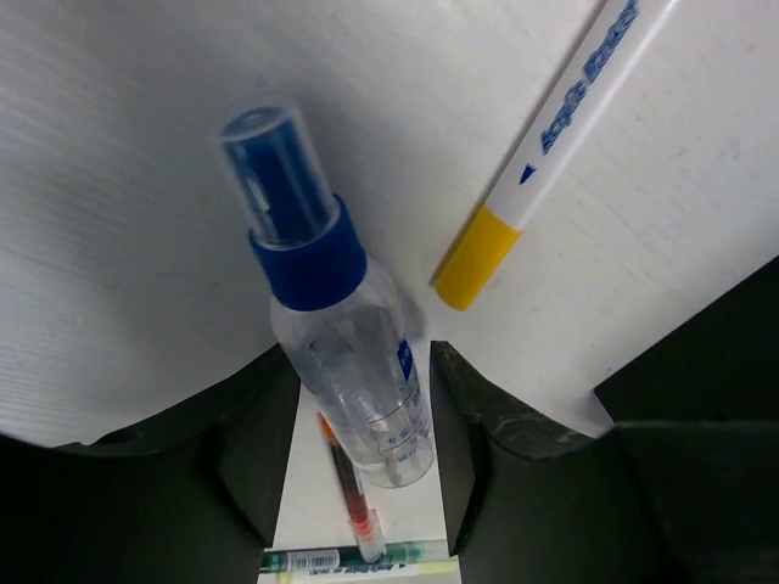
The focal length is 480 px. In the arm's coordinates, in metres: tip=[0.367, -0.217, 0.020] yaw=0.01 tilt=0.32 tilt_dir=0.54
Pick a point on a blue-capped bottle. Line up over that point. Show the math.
Blue-capped bottle: pixel (336, 319)
Going straight down, the gripper lands at: (363, 350)
Gap right in the picture: about -0.011 m
Gap up in the picture: about 0.035 m
Picture right, in the arm's axes = (cos(yaw), sin(yaw)) = (cos(0.01), sin(0.01)) = (1.000, 0.010)
Picture up, in the arm's axes = (-sin(yaw), cos(yaw)) = (-0.010, 1.000)
Move = gap right * picture right + gap up * picture up = -0.011 * (1.000, 0.010) + 0.035 * (-0.010, 1.000) = (-0.011, 0.035) m
Target = tip + move = (0.367, -0.217) + (-0.011, 0.035) = (0.356, -0.182) m
Length of the move = sqrt((-0.011)^2 + 0.035^2) = 0.037 m
Lined up already (within 0.02 m)? 0.037 >= 0.02, so no
